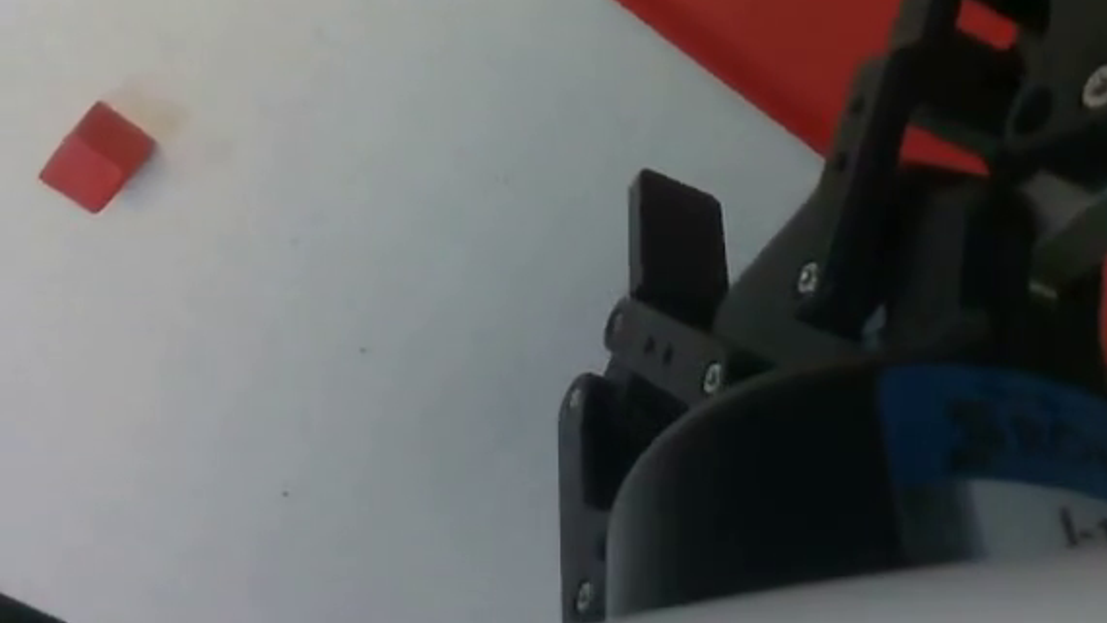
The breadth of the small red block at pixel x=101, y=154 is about four centimetres.
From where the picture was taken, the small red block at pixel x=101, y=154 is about forty-nine centimetres away.
